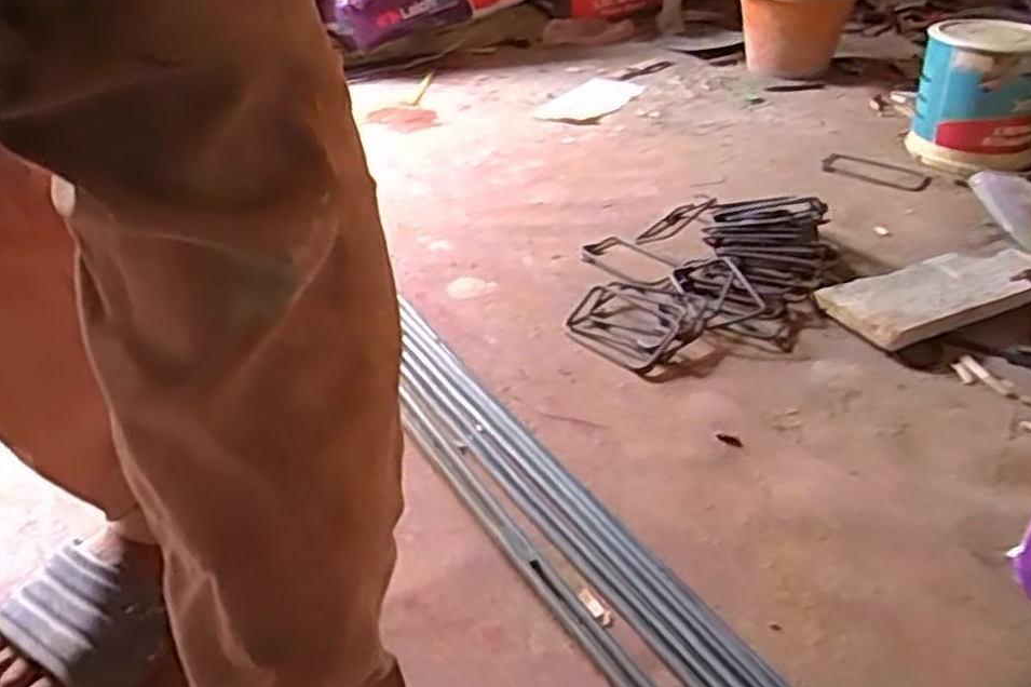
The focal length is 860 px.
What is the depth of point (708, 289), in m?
0.960
